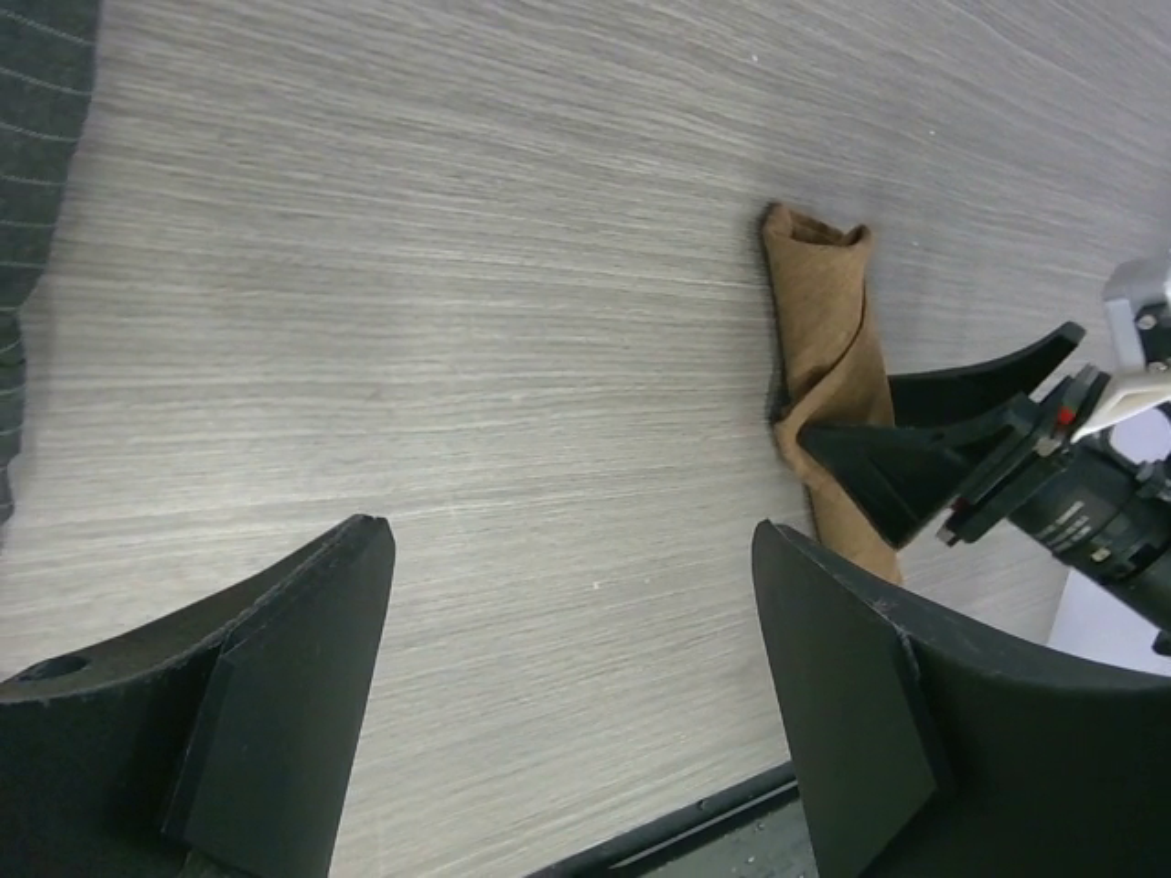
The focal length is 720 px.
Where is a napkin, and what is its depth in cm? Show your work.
Position in the image: (824, 330)
Endpoints: (777, 397), (889, 389)
Size in pixels = sqrt((889 - 777)^2 + (397 - 389)^2) = 112 px
True size: about 5.9 cm
Distance = focal length * true size / size in pixels = 720 * 5.9 / 112 = 37.9 cm
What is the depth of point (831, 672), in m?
0.103
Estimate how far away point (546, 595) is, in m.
0.351
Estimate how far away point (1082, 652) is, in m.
0.775
